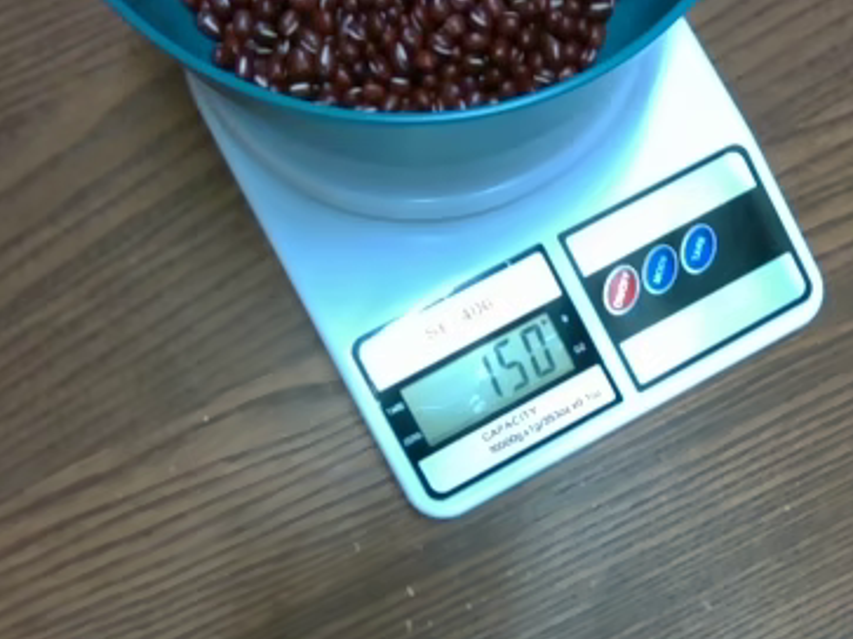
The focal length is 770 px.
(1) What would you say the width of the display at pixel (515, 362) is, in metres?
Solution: 0.020 m.
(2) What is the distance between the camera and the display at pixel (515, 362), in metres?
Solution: 0.237 m.
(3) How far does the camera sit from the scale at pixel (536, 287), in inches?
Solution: 9.3 in.
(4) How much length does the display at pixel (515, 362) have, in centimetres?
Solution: 5.2 cm.
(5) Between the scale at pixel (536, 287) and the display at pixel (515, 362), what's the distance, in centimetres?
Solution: 2.4 cm.
